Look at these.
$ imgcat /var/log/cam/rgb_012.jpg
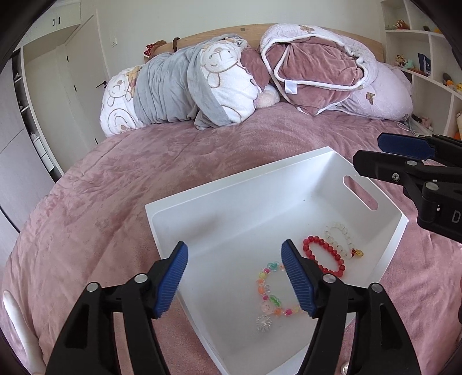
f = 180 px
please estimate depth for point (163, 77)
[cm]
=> Point (163, 77) sits about 63.3 cm away.
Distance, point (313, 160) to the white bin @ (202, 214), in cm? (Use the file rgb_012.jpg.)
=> The distance is about 17.4 cm.
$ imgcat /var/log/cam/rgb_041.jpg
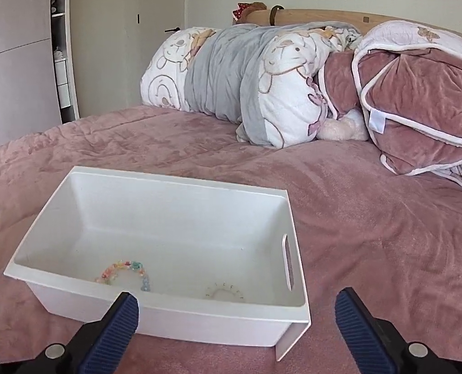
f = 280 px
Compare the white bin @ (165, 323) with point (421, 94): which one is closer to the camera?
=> The white bin @ (165, 323) is nearer the lens.
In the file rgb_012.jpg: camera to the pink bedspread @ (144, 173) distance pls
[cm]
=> Estimated at 48.6 cm.
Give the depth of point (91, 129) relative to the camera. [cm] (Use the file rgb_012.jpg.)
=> It's 184.7 cm away.
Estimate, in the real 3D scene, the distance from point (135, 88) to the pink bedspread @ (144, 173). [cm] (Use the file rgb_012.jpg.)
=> Close to 61.1 cm.
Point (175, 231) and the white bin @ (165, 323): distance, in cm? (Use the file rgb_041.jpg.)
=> My estimate is 15.9 cm.
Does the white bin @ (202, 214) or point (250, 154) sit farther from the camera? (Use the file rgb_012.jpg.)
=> Point (250, 154) is farther.
